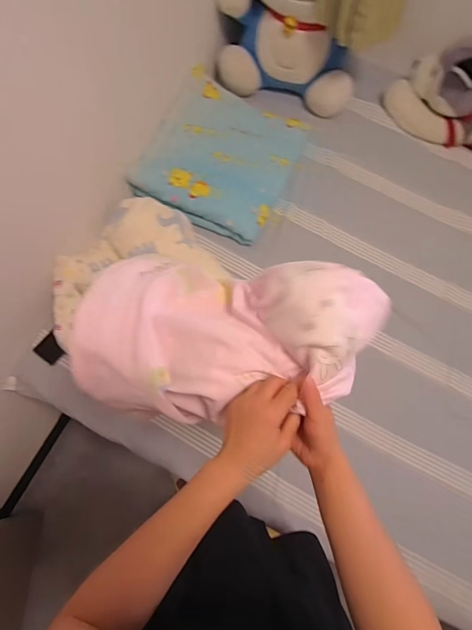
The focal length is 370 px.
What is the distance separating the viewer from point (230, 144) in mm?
1128

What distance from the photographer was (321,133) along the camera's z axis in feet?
3.75

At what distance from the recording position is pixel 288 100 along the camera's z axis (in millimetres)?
1217

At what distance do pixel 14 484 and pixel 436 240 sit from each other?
60.14 inches

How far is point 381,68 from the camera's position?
50.74 inches

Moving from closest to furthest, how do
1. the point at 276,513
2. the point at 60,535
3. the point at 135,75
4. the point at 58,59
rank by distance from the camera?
the point at 276,513 < the point at 58,59 < the point at 135,75 < the point at 60,535

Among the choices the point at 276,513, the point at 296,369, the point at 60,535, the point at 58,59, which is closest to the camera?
the point at 296,369

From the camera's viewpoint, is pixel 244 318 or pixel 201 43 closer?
pixel 244 318

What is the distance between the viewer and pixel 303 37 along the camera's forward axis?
1.09m

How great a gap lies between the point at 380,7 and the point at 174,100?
571 millimetres

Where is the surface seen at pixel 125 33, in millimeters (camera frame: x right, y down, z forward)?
(-292, -739, 1037)

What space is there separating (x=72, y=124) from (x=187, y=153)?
1.011 feet

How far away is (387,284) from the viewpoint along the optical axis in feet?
3.52

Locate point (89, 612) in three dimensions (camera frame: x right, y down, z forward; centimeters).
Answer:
(-14.3, 29.0, 33.3)

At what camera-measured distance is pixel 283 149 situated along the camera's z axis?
1.13 metres

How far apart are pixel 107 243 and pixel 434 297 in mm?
900

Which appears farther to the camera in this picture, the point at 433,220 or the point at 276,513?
the point at 433,220

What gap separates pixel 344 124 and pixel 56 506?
5.164 ft

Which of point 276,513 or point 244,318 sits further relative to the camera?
point 276,513

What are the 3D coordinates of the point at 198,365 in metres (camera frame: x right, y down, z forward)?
(-0.047, 0.065, 0.455)

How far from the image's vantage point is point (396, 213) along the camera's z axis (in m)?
1.13

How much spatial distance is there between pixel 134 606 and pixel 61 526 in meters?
1.16

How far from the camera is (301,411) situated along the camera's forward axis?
413 millimetres
